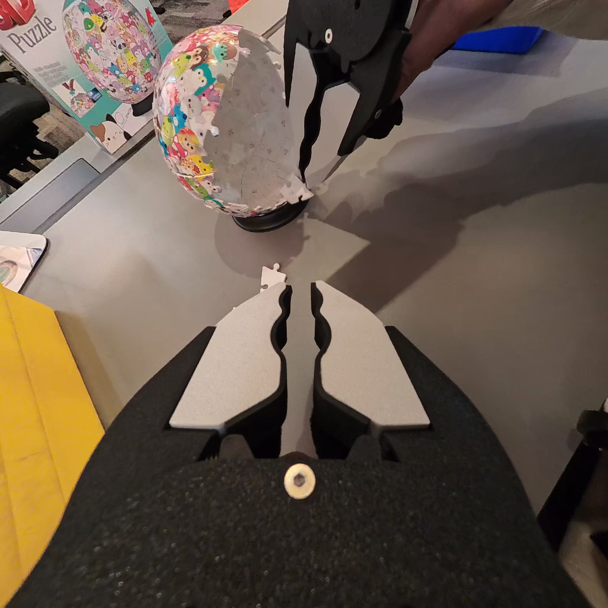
> Distance of the tabletop at [460, 296] from the lens?
Estimated at 18.7 cm.
> Am I right that the spot at pixel [396, 279] is closer to the camera than the puzzle ball at [227, 125], or not? Return a boolean.
false
> Which is at a greater distance from the camera, the spot at pixel [138, 214] or the spot at pixel [235, 311]?
The spot at pixel [138, 214] is more distant.
> What's the depth of the spot at pixel [33, 96] in this frame?
Close to 109.2 cm.
> How far into the scene is the spot at pixel [462, 421], counting from the camera?
Depth: 6.4 cm.
